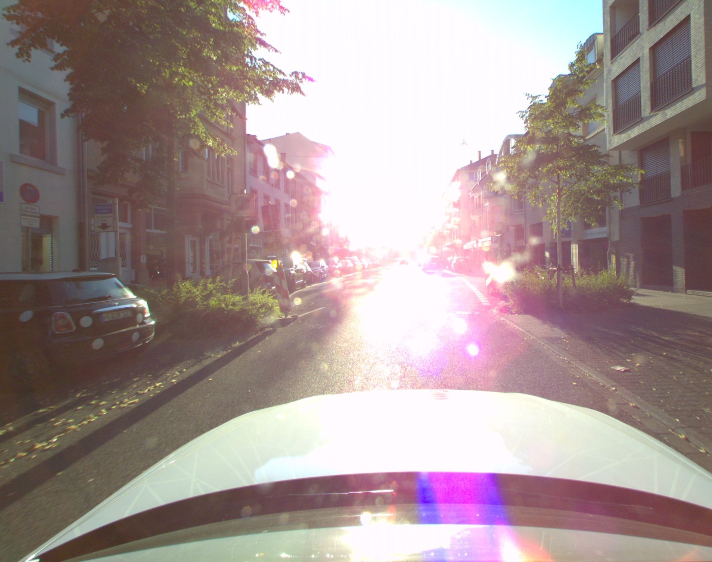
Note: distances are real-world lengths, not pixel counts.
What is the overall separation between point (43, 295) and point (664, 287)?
16669mm

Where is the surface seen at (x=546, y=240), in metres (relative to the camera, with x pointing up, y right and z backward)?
(2.66, 12.94, -22.70)

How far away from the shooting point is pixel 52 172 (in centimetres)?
1222

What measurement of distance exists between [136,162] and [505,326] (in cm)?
914

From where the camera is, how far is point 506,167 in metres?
8.31

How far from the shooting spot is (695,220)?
34.7 ft

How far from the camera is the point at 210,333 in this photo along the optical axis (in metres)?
8.07

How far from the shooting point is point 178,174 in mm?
9047

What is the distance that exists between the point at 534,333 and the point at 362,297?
804 centimetres

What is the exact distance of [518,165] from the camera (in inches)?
331

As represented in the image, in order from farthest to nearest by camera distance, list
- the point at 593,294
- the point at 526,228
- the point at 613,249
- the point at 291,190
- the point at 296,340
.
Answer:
the point at 291,190 > the point at 526,228 > the point at 613,249 > the point at 593,294 > the point at 296,340

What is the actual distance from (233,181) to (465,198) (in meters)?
44.4

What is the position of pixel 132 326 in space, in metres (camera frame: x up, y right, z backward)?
(-0.63, -3.20, -6.00)

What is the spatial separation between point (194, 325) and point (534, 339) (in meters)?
6.65

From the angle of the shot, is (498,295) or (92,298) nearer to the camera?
(92,298)

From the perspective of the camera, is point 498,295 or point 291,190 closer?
point 498,295

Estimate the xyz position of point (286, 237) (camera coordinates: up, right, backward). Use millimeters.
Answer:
(3864, -5794, -33017)

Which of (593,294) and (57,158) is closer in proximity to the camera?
(593,294)

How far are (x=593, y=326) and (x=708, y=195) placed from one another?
7.65 meters

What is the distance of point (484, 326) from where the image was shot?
7625 mm

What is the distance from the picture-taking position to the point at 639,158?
12.8 meters

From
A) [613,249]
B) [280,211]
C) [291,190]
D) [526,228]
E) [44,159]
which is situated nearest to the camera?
[44,159]

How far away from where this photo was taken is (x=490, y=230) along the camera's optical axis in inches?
1370
